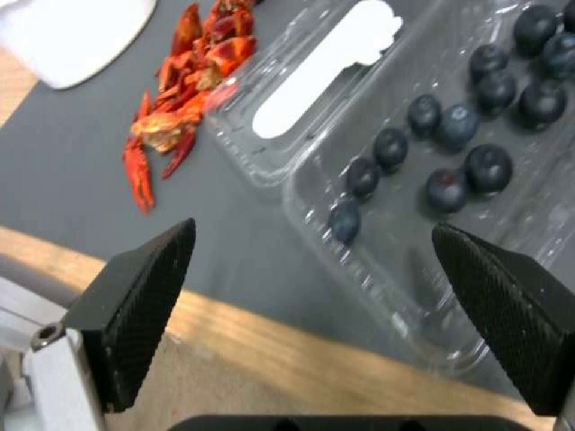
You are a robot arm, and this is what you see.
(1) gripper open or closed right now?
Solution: open, jaws wide apart
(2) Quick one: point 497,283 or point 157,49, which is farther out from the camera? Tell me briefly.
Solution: I think point 157,49.
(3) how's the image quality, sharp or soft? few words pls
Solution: a bit soft and grainy
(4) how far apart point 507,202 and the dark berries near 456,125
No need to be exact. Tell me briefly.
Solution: 41 mm or so.
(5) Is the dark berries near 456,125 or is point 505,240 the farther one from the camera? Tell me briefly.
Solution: The more distant is the dark berries near 456,125.
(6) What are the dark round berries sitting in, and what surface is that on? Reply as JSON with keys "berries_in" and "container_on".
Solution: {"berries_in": "clear plastic container", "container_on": "dark grey surface"}
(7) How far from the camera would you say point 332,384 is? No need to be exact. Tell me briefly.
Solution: I'd estimate 137 mm.
